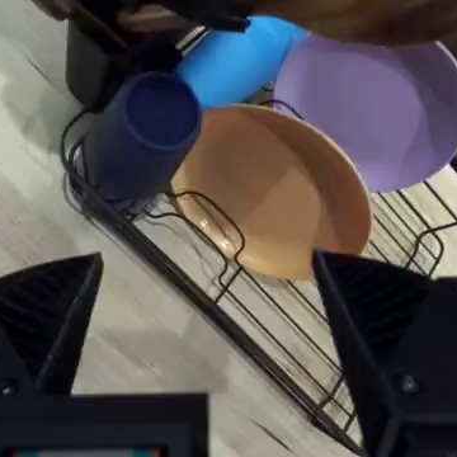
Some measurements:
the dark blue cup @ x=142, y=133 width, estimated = 57 millimeters.
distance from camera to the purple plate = 430 millimeters.
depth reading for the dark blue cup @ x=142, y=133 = 273 millimeters.
